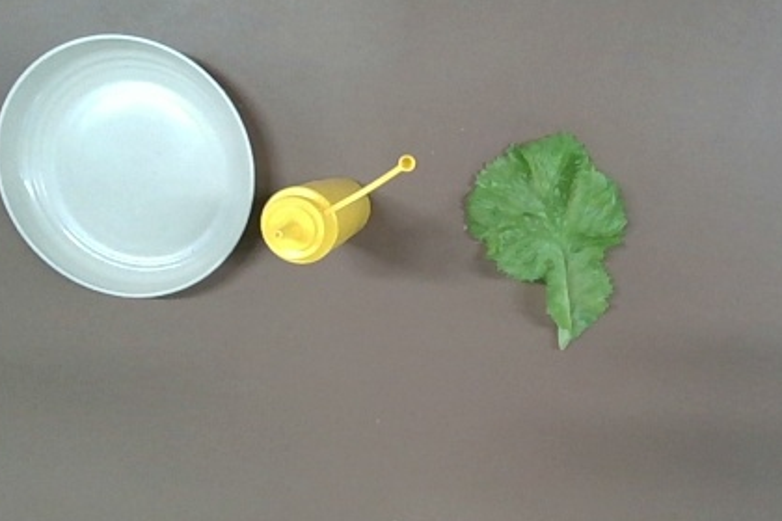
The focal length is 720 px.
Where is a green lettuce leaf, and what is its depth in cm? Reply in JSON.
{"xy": [546, 214], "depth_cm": 56.9}
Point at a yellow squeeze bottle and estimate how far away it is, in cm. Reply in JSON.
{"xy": [311, 216], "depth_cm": 42.9}
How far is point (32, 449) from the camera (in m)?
0.62
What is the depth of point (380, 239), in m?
0.58
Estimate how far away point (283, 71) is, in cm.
55.7
